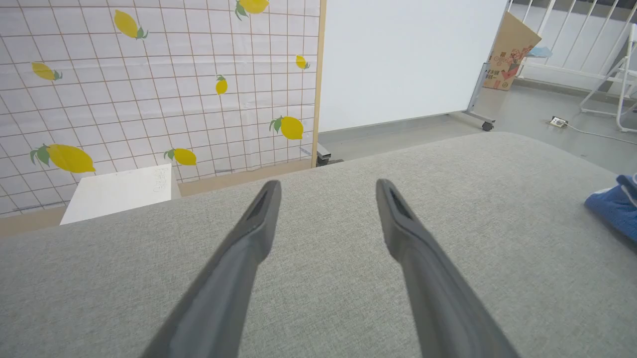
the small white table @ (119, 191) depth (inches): 22.9
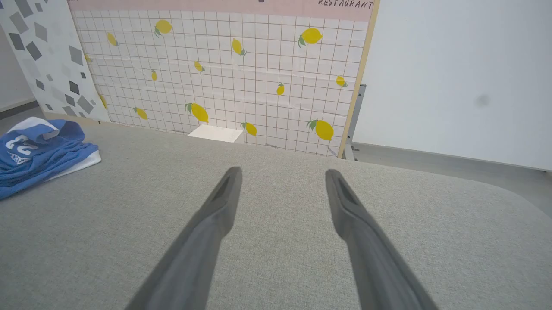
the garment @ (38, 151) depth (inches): 12.9
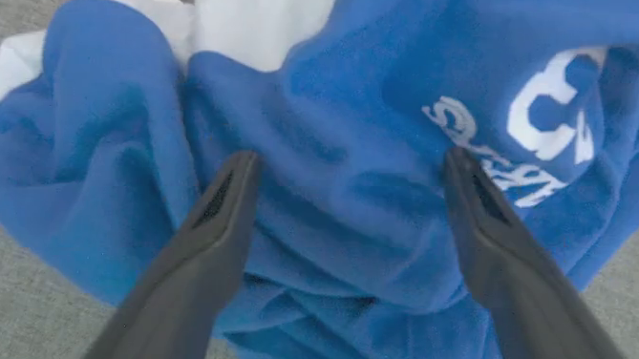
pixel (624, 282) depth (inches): 6.2
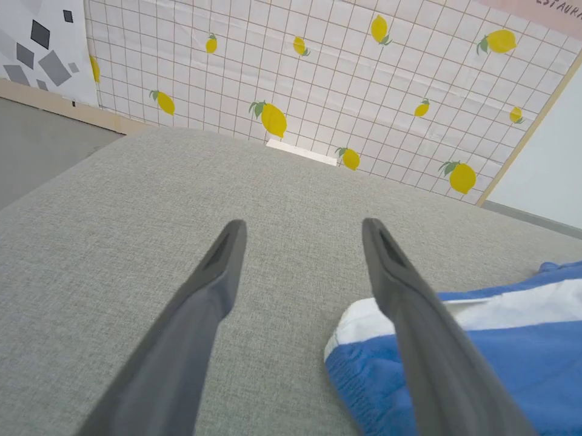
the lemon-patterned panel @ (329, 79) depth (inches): 30.1
